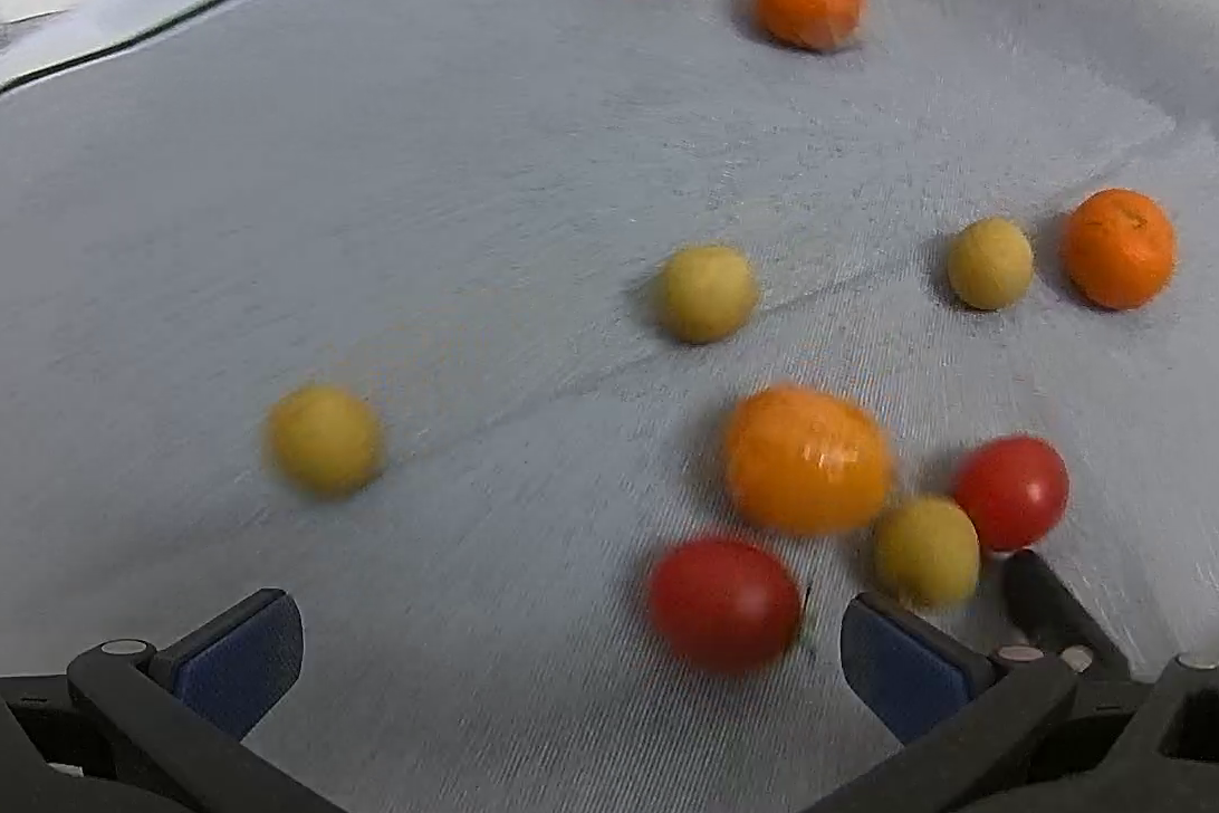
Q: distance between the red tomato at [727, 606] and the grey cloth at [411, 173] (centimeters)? 15.5 cm
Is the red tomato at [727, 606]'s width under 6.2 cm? yes
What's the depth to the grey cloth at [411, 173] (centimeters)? 24.0 cm
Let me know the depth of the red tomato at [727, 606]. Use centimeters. 16.6 cm
